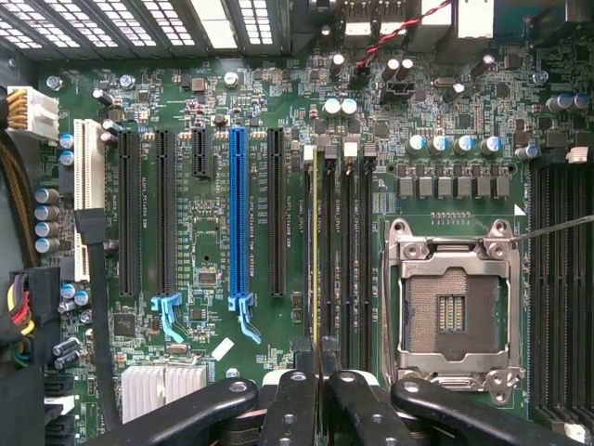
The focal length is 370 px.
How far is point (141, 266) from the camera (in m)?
0.20
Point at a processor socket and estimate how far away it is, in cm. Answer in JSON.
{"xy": [452, 299], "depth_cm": 19.9}
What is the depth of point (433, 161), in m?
0.20
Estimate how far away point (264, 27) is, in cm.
17.5
